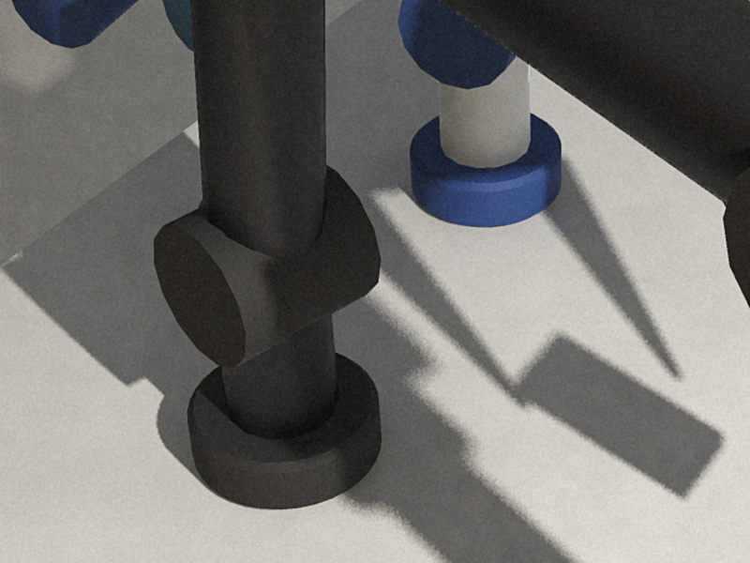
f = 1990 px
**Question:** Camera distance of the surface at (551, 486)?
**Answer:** 43.0 in

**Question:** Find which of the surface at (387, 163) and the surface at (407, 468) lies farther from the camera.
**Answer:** the surface at (387, 163)

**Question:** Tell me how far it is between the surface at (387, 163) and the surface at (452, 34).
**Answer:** 6.4 in

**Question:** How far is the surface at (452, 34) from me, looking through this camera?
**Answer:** 47.4 in

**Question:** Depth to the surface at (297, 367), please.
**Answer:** 41.5 in

